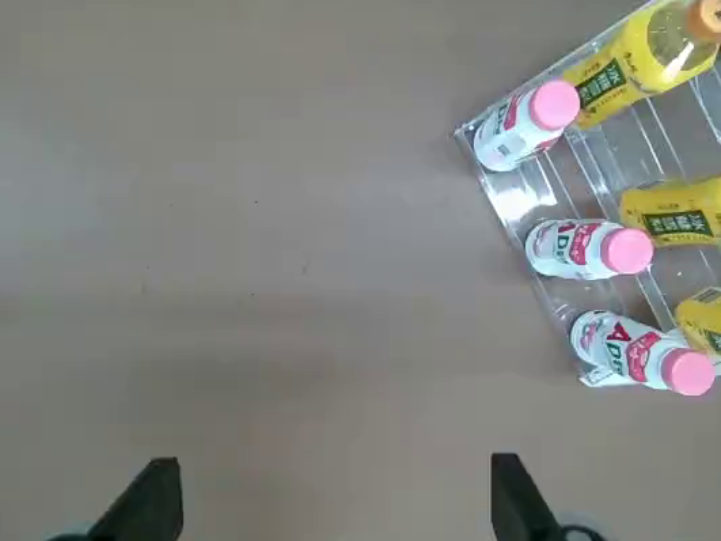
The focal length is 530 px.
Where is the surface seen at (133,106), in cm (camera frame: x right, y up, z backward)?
(-27.1, 19.6, -63.2)

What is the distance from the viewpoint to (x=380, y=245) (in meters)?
0.639

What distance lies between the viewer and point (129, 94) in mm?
631

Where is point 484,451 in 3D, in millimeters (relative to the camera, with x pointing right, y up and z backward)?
(155, -228, -653)

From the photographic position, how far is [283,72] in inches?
24.71

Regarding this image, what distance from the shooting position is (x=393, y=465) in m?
0.656

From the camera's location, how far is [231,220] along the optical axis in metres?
0.639

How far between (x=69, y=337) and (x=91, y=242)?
0.397ft

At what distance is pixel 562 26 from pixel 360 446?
22.28 inches

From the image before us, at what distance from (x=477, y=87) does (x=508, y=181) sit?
0.118 meters

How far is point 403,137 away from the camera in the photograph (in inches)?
24.84

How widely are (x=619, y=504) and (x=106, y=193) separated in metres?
0.747

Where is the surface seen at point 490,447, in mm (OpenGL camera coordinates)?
(164, -222, -653)

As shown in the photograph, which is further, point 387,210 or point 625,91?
point 387,210

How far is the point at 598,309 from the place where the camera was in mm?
640

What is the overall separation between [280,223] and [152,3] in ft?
0.983

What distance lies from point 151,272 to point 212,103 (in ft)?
0.709

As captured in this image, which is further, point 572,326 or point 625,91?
point 572,326

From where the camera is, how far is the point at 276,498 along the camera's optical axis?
660mm

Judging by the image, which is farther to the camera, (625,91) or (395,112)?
(395,112)

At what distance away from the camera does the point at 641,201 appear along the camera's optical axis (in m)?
0.496
